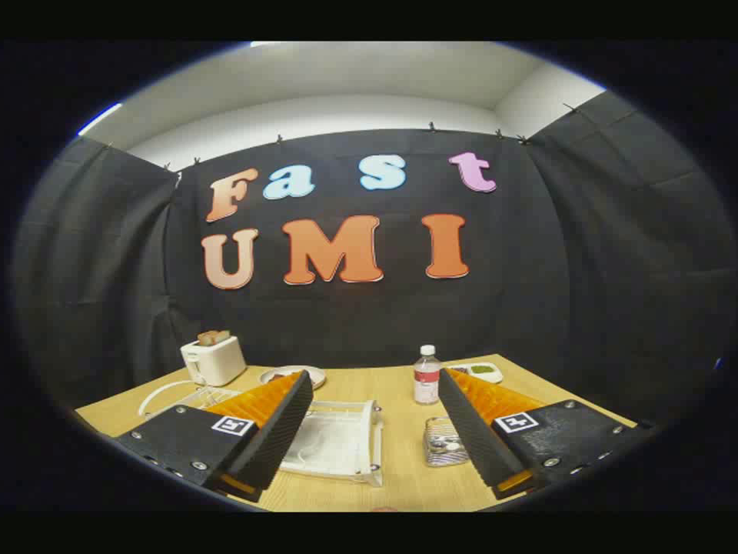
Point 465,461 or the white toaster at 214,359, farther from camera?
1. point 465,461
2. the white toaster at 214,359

2. the white toaster at 214,359

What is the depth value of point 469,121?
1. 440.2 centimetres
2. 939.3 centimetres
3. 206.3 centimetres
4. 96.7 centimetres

4. 96.7 centimetres

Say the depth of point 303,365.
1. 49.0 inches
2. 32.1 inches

2. 32.1 inches

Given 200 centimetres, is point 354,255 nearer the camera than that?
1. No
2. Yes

2. Yes

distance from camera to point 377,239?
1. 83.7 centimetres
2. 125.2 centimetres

1. 83.7 centimetres

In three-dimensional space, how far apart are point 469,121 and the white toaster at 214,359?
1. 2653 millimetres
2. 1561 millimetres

2. 1561 millimetres

